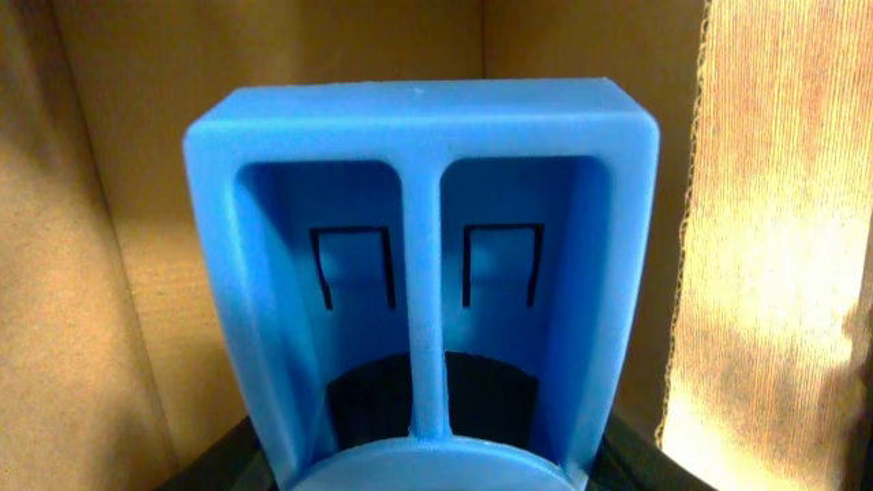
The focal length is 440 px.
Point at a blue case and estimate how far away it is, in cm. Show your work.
Pixel: (423, 210)
Endpoints: (213, 291), (637, 283)
Size in pixels = √((637 − 213)² + (291 − 283)²) = 424 px
Actual size ≈ 5.3 cm
Distance from the camera = focal length × actual size / size in pixels = 440 × 5.3 / 424 = 5.5 cm
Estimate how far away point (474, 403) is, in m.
0.07
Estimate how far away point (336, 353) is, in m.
0.07
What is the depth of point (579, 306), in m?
0.06
